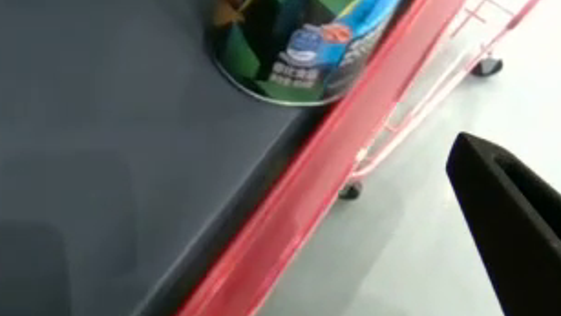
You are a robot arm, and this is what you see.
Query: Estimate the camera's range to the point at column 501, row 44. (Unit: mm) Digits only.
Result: 1622
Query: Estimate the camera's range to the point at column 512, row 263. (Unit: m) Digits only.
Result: 0.11
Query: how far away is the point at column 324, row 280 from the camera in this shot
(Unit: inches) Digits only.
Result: 49
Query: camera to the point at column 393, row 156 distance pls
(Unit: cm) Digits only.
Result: 142
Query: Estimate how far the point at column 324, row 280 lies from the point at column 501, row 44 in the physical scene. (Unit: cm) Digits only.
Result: 80
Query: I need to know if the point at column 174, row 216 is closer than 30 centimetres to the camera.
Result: Yes.
